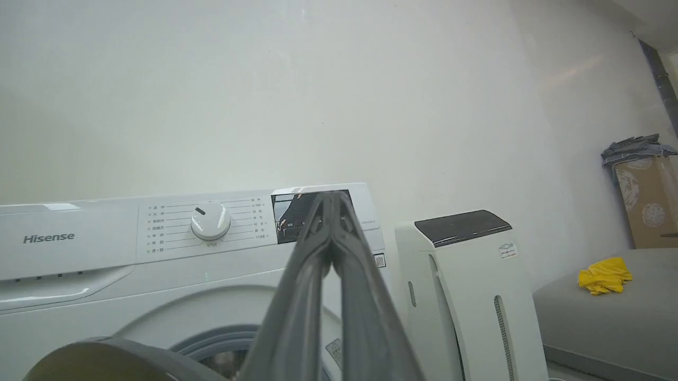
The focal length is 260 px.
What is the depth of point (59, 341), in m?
0.303
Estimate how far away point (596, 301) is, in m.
0.884
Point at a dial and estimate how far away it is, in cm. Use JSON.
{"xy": [210, 221], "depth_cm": 40.4}
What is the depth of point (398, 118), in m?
1.141
